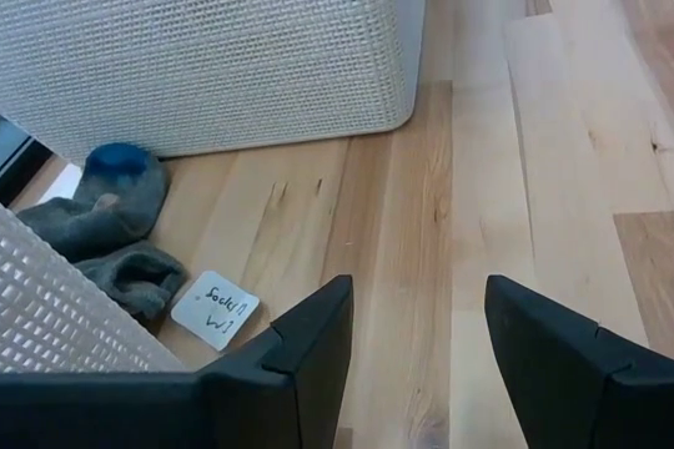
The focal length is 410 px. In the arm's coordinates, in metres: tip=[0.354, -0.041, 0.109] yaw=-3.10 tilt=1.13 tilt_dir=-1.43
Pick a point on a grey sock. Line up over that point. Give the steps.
Grey sock: at (110, 237)
Going straight down, the gripper lands at: (452, 422)
Offset right in the picture ≈ -0.213 m
Offset up in the picture ≈ 0.123 m
Picture right, in the arm's axes = (cos(yaw), sin(yaw)) = (cos(-3.10), sin(-3.10)) = (-0.999, -0.042)
Picture up, in the arm's axes = (-sin(yaw), cos(yaw)) = (0.042, -0.999)
Move = offset right × picture right + offset up × picture up = -0.213 × (-0.999, -0.042) + 0.123 × (0.042, -0.999) = (0.218, -0.114) m
Target = tip + move = (0.354, -0.041) + (0.218, -0.114) = (0.572, -0.155) m
Distance to move = √(0.218² + (-0.114)²) = 0.246 m
Lined up to begin with (within 0.02 m)? 0.246 ≥ 0.02, so no
